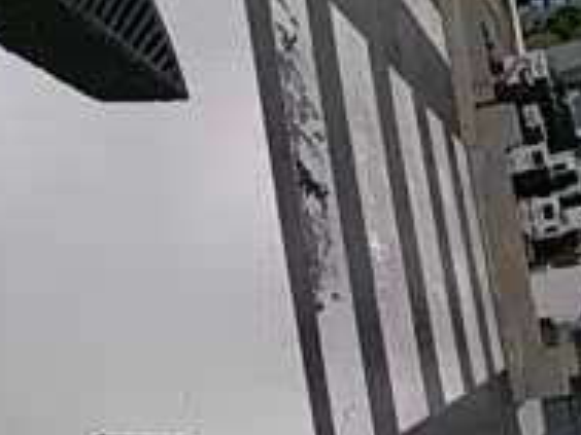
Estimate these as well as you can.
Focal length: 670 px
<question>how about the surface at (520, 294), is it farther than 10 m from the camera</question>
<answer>Nope</answer>
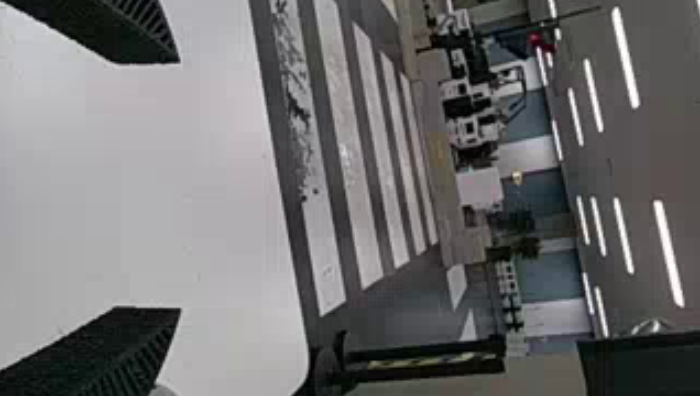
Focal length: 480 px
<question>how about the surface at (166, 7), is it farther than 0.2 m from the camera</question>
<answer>Yep</answer>
